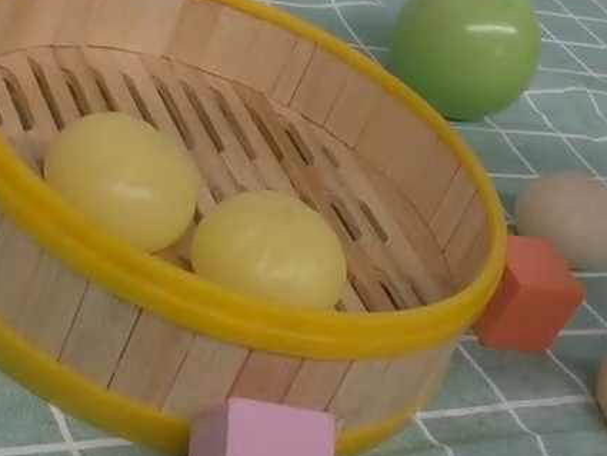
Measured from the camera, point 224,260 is 43 centimeters away.
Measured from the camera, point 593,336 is 59 centimeters away.
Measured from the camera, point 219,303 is 39 centimeters away.
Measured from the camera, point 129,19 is 55 centimeters away.
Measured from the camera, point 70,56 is 54 centimeters away.
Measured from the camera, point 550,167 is 73 centimeters away.
